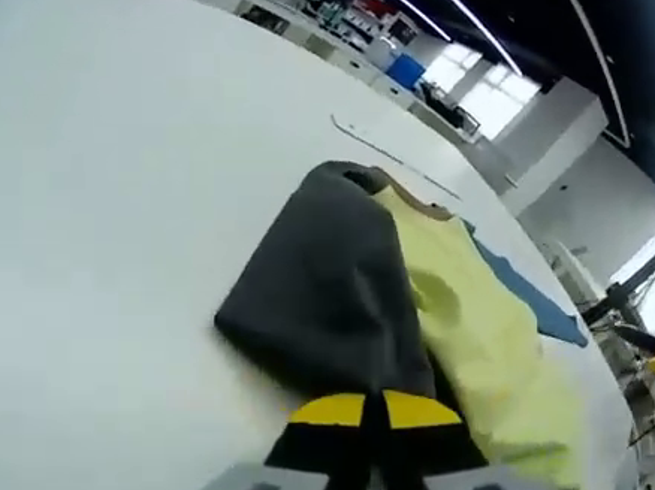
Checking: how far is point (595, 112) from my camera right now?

291.7 centimeters

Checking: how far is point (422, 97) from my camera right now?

243.6 centimeters

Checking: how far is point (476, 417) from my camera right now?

13.8 centimeters

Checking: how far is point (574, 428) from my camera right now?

16.3 centimeters

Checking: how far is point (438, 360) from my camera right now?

15.4 centimeters

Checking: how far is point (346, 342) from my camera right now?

12.3 centimeters

